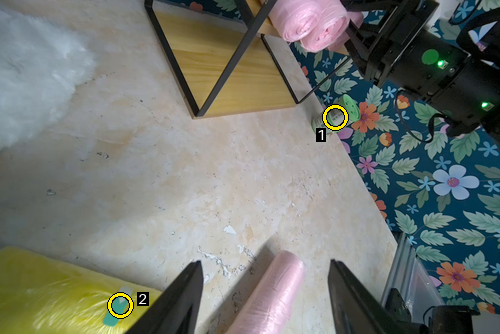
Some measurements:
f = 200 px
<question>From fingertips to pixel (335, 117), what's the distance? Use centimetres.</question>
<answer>45.0 cm</answer>
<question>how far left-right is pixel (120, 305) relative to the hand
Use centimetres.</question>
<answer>Left by 12.0 cm</answer>
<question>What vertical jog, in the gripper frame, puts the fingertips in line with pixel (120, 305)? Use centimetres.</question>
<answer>Down by 7.9 cm</answer>
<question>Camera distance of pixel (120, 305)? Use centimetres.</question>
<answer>15.6 cm</answer>
